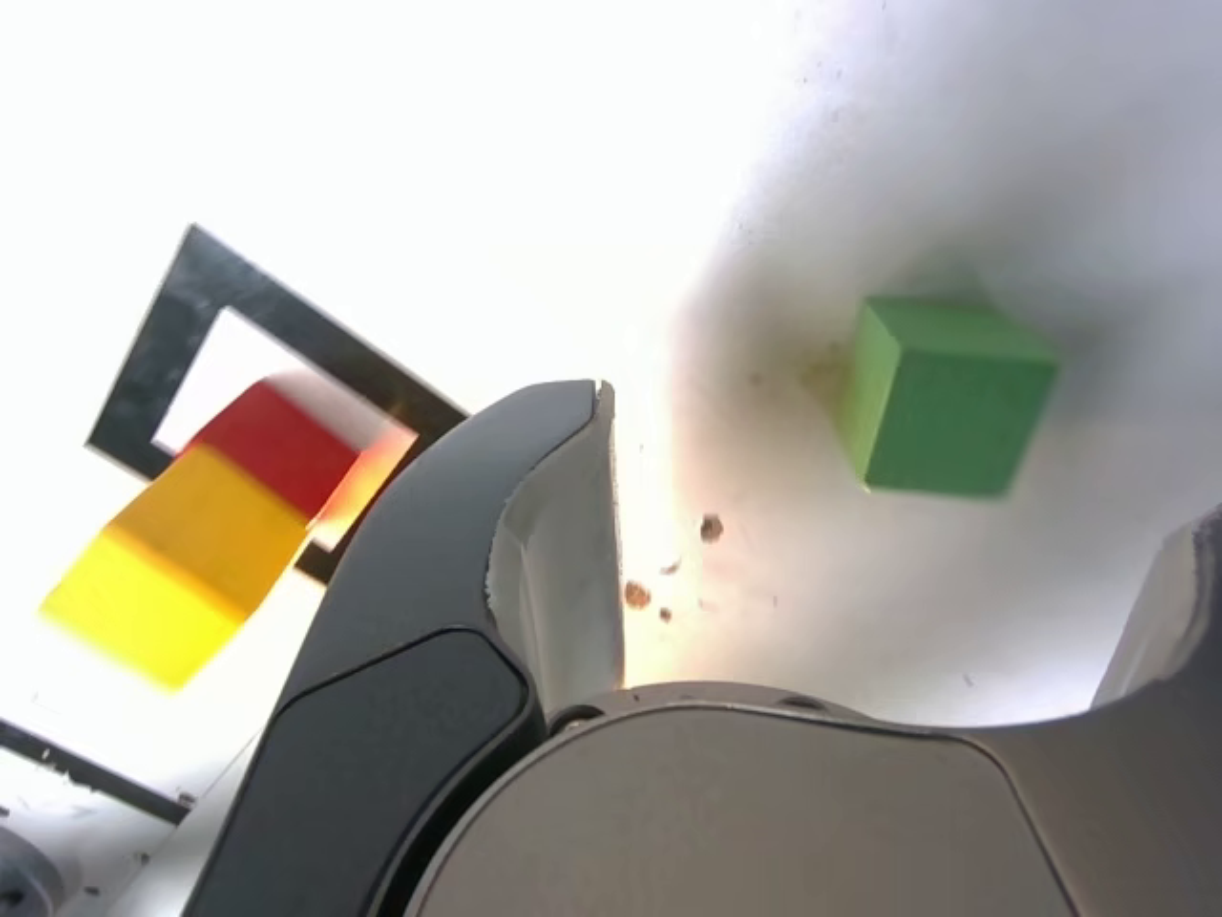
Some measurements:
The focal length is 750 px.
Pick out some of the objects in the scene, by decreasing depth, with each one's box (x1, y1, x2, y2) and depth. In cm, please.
1. red block: [191, 382, 359, 518]; 22.3 cm
2. green cube: [838, 298, 1058, 497]; 18.0 cm
3. yellow block: [42, 445, 307, 688]; 17.7 cm

